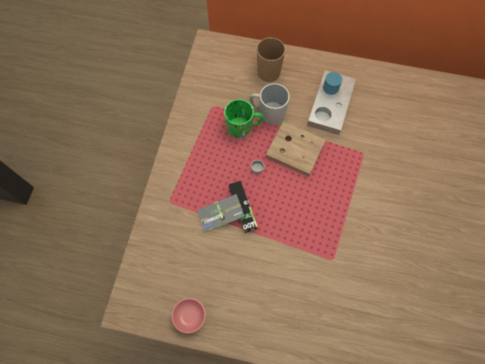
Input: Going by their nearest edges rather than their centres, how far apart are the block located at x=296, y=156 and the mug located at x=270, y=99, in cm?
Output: 1 cm
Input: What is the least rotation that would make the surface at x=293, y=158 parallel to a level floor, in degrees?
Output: 0 deg
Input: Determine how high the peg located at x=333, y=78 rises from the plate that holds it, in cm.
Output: 5 cm
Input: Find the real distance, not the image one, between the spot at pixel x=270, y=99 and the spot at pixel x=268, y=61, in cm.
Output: 11 cm
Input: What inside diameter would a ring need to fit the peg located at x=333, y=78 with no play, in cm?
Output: 5 cm
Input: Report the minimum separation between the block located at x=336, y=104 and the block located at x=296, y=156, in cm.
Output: 3 cm
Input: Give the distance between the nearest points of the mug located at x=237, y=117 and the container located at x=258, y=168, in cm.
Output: 9 cm
